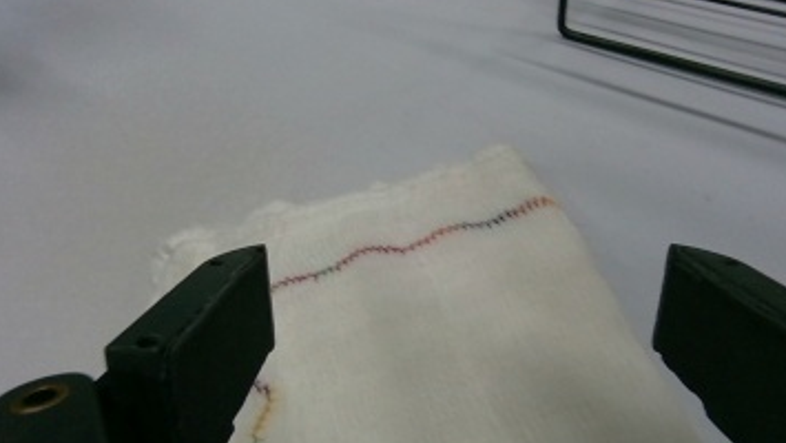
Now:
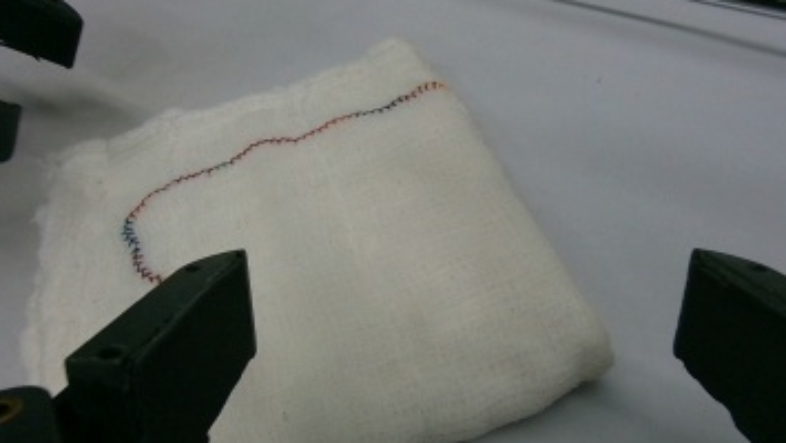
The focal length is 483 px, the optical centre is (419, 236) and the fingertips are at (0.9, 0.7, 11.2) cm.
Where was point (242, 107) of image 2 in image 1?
[346, 205]
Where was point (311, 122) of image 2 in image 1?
[417, 231]
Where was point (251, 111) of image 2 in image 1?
[355, 211]
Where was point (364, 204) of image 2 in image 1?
[473, 331]
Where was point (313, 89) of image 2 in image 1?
[417, 192]
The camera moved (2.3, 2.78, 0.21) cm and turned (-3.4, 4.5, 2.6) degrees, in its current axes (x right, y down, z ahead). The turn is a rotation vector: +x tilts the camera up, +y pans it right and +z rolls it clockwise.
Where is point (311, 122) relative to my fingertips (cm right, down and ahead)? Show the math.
Same point in image 1: (417, 231)
Lens distortion: small
With the camera's turn undone = (417, 231) rotated by (3.4, -4.5, -2.6) degrees = (378, 203)
Parallax in y = 203 − 122 = 81 px
Pixels from centre = 203 − 236 = -33 px
Depth = (focal length × move down − pixels from centre × move ahead) ÷ parallax = (483 × 2.78 − (-33) × 0.21) ÷ 81 = (1342.74 − (-6.93)) ÷ 81 = 1349.67 ÷ 81 = 16.7 cm
Right of the camera = (x − centre x) × depth ÷ focal length = (311 − 419) × 16.7 ÷ 483 = -3.7 cm
Down from the camera = (y − centre y) × depth ÷ focal length = (122 − 236) × 16.7 ÷ 483 = -3.9 cm
Offset = (right, down, depth) − fingertips = (-3.7, -3.9, 16.7) − (0.9, 0.7, 11.2) = (-4.6, -4.6, 5.5) cm
Would the fingertips close on that exact spot? no
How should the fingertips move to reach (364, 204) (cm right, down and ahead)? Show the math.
Same point in image 1: (473, 331)
Lens distortion: small
With the camera's turn undone = (473, 331) rotated by (3.4, -4.5, -2.6) degrees = (438, 299)
Parallax in y = 299 − 204 = 95 px
Pixels from centre = 299 − 236 = 63 px
Depth = (focal length × move down − pixels from centre × move ahead) ÷ parallax = (483 × 2.78 − 63 × 0.21) ÷ 95 = (1342.74 − 13.23) ÷ 95 = 1329.51 ÷ 95 = 14.0 cm
Right of the camera = (x − centre x) × depth ÷ focal length = (364 − 419) × 14.0 ÷ 483 = -1.6 cm
Down from the camera = (y − centre y) × depth ÷ focal length = (204 − 236) × 14.0 ÷ 483 = -0.9 cm
Offset = (right, down, depth) − fingertips = (-1.6, -0.9, 14.0) − (0.9, 0.7, 11.2) = (-2.5, -1.6, 2.8) cm
Would the fingertips close on that exact spot? no
